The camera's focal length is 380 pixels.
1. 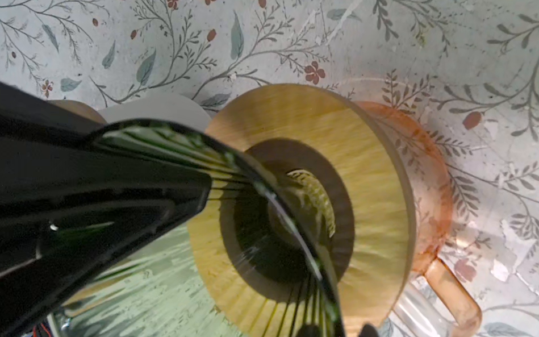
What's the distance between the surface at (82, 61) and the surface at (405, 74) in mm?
about 297 mm
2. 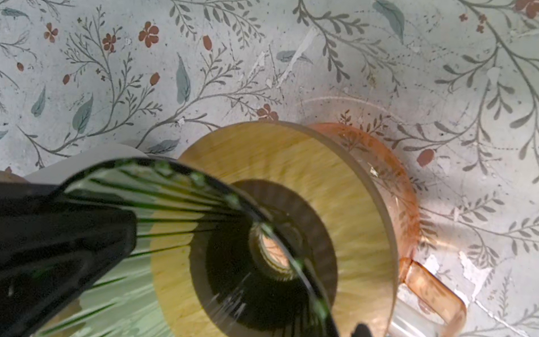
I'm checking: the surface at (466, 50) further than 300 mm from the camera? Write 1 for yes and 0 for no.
0
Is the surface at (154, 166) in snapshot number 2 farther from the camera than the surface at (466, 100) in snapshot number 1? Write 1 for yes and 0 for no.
0
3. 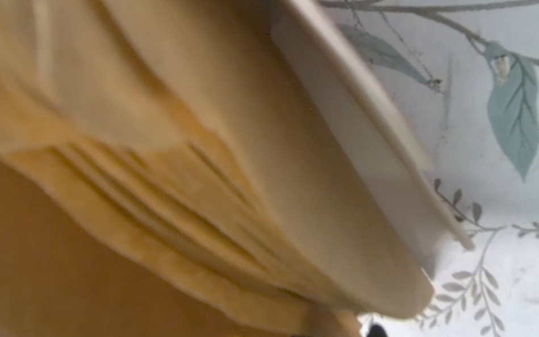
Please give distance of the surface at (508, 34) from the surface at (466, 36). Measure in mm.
about 12 mm
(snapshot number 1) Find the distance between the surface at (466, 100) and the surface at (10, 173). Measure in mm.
about 194 mm
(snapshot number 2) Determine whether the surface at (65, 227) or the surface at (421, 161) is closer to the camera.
the surface at (65, 227)
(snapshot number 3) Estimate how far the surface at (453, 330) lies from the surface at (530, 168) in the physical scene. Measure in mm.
about 57 mm
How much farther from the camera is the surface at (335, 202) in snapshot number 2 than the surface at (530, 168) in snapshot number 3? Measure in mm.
26 mm
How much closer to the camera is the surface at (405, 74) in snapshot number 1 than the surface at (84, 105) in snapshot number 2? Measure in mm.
108 mm
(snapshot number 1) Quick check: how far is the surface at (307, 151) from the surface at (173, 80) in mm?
about 210 mm
